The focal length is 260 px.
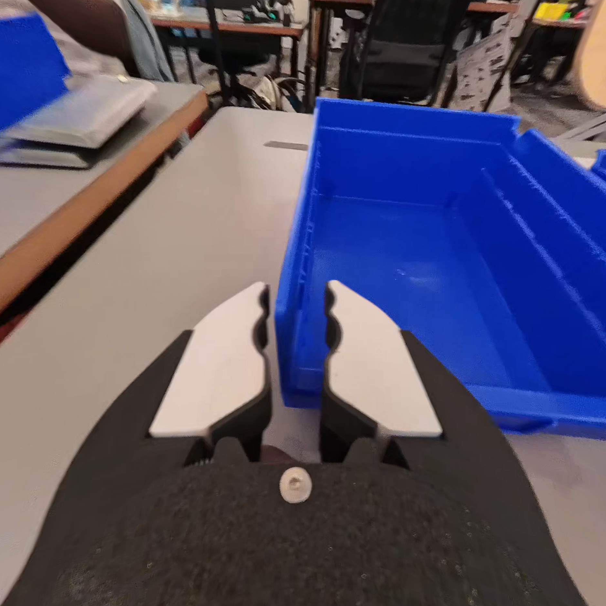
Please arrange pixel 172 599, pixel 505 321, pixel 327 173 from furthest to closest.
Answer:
pixel 327 173
pixel 505 321
pixel 172 599

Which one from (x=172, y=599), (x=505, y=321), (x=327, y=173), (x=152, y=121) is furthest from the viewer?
(x=152, y=121)

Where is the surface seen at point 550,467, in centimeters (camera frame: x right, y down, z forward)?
(15.5, 10.3, 16.6)

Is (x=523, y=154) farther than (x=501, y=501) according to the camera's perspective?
Yes

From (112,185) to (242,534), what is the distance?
1.303 feet

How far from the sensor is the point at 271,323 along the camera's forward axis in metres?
0.22

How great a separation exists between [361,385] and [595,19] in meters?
0.43

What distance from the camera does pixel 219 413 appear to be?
0.07 meters

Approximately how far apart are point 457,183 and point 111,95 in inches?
18.95

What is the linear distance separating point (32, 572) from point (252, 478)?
0.120ft

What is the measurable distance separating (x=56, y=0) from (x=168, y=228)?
0.62 meters

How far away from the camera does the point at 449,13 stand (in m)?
1.31

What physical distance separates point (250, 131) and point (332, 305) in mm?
494

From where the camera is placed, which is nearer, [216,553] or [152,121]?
[216,553]

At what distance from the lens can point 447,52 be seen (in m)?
1.41

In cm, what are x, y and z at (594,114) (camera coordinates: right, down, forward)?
(331.6, -215.0, 303.0)

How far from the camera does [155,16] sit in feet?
5.46

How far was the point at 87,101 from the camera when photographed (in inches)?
13.66

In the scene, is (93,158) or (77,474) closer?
(77,474)

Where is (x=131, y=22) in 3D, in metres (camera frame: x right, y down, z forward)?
(-0.498, -0.813, 0.750)

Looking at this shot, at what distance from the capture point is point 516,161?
254 millimetres

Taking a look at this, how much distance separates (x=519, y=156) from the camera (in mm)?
253

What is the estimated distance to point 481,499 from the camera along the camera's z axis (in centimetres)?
5.1
